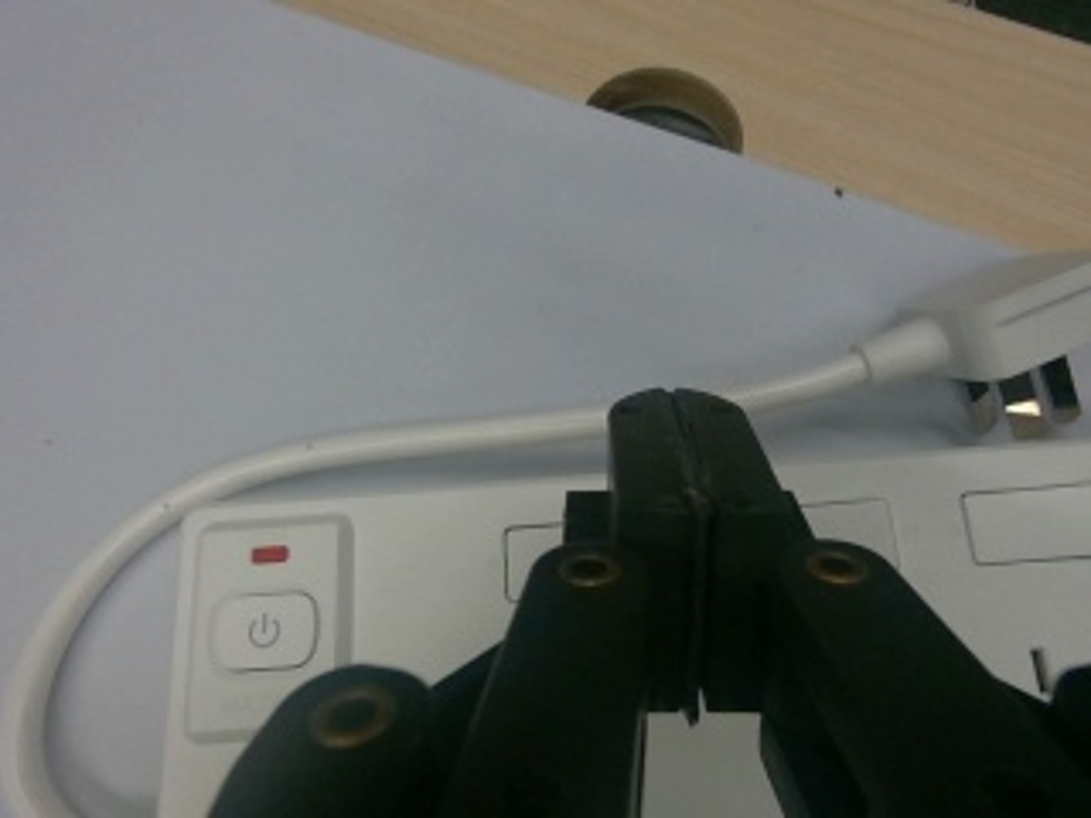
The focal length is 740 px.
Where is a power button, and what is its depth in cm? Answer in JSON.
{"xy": [264, 628], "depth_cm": 13.3}
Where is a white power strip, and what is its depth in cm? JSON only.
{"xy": [1082, 550], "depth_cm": 13.7}
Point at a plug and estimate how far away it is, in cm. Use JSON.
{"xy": [990, 332], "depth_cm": 14.1}
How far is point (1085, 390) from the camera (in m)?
0.173
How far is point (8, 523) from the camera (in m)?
0.164
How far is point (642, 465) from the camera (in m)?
0.084
